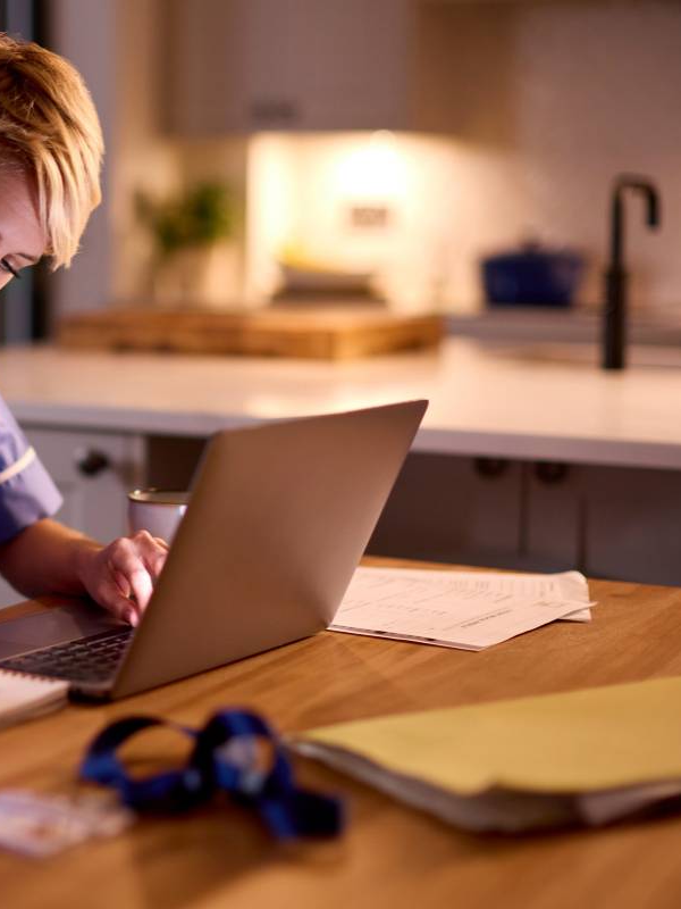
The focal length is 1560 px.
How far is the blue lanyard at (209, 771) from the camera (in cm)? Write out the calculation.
Edge pixels: (79, 766), (345, 812)
Physical span ≈ 15.0 cm
Span in the image = √((345 − 79)² + (812 − 766)²) = 270 px
Distance from the camera = focal length × physical span ÷ span in the image = 1560 × 15.0 ÷ 270 = 86.7 cm
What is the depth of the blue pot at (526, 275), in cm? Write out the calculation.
Edge pixels: (479, 274), (583, 275)
Physical span ≈ 29.5 cm
Span in the image = √((583 − 479)² + (275 − 274)²) = 104 px
Distance from the camera = focal length × physical span ÷ span in the image = 1560 × 29.5 ÷ 104 = 442.5 cm
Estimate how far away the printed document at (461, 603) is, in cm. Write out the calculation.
Edge pixels: (338, 607), (589, 613)
Physical span ≈ 22.7 cm
Span in the image = √((589 − 338)² + (613 − 607)²) = 251 px
Distance from the camera = focal length × physical span ÷ span in the image = 1560 × 22.7 ÷ 251 = 141.1 cm
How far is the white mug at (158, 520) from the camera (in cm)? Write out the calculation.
Edge pixels: (127, 509), (186, 509)
Physical span ≈ 5.3 cm
Span in the image = 186 − 127 = 59 px
Distance from the camera = focal length × physical span ÷ span in the image = 1560 × 5.3 ÷ 59 = 140.1 cm
